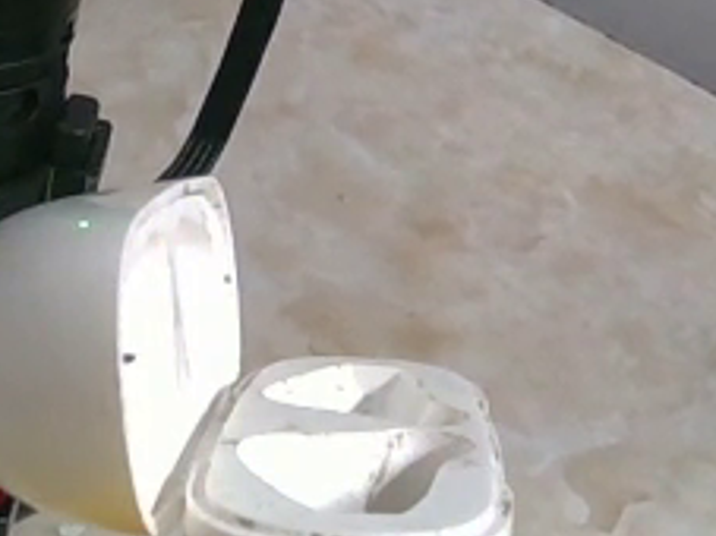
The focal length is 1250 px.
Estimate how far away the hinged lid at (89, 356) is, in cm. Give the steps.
Real span: about 2.0 cm
Opposite edges: (76, 197), (104, 523)
Span in the image = sqrt((104 - 76)^2 + (523 - 197)^2) = 327 px
Distance from the camera = focal length * real span / span in the image = 1250 * 2.0 / 327 = 7.6 cm
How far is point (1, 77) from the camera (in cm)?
18.2
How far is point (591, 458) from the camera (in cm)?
42.0
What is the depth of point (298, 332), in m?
0.419
